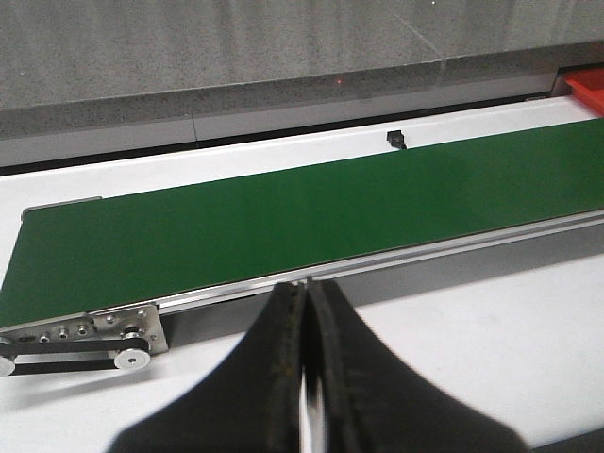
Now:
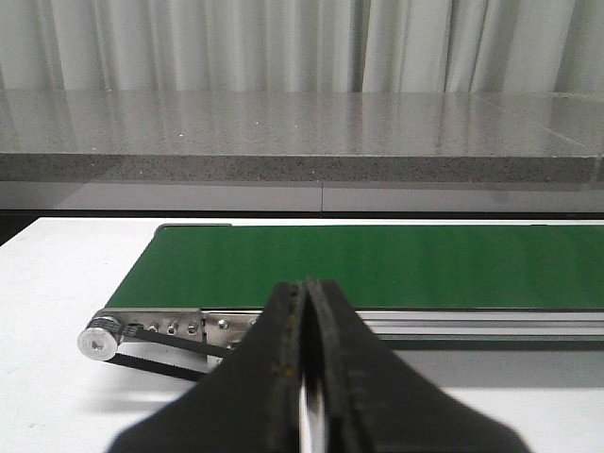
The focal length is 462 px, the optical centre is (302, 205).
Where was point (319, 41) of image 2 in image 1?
out of view
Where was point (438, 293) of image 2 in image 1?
[299, 249]
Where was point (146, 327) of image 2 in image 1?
[38, 339]
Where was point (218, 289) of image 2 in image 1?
[100, 283]
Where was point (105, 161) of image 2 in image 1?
out of view
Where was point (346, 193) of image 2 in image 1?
[218, 122]
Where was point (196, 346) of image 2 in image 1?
[94, 346]
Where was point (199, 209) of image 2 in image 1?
[66, 158]
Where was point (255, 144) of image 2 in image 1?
[110, 79]
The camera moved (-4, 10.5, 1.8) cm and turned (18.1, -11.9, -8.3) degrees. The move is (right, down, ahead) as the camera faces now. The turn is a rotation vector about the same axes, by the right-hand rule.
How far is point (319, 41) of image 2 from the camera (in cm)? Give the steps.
Match in image 1: out of view, so can't triangulate
Depth by eye ≈ 121.0 cm
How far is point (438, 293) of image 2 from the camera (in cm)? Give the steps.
Match in image 1: (299, 249)
Lens distortion: small
Corrected for the turn = (299, 249) rotated by (-18.1, 11.9, 8.3) degrees = (382, 415)
Shift in y = 415 − 293 = 122 px
Pixels from centre = 415 − 205 = 210 px
Depth = (focal length × move down − pixels from centre × move ahead) / shift = (462 × 10.5 − 210 × 1.8) / 122 = (4851 − 378) / 122 = 4473 / 122 = 36.7 cm
